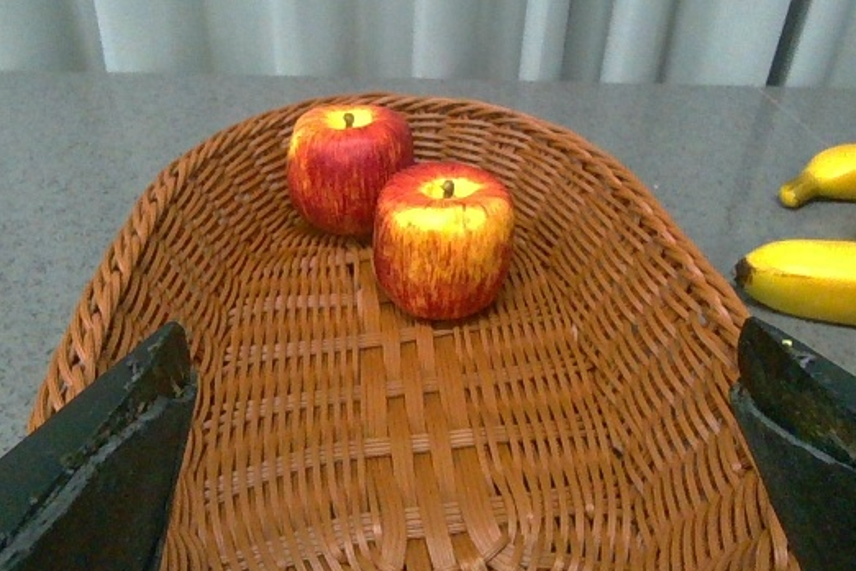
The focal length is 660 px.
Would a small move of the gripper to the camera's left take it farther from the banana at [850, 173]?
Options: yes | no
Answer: yes
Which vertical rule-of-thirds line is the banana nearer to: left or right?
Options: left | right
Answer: right
